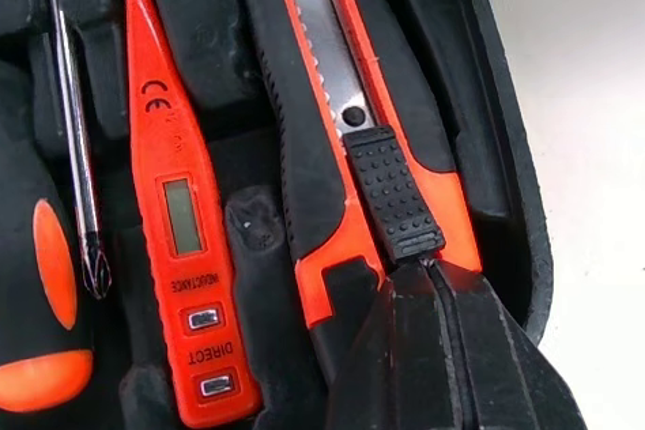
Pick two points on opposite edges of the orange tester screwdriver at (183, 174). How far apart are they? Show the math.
Actual span ≈ 1.6 cm
Opposite edges: (135, 185), (212, 169)
Span in pixels = sqrt((212 - 135)^2 + (185 - 169)^2) = 79 px
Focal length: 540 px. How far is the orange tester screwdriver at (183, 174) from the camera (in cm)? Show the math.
Depth = focal length * actual span / span in pixels = 540 * 1.6 / 79 = 10.9 cm
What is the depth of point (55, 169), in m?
0.126
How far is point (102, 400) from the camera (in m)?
0.115
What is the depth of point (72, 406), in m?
0.115
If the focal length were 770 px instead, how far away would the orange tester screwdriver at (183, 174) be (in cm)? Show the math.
Depth = focal length * actual span / span in pixels = 770 * 1.6 / 79 = 15.6 cm
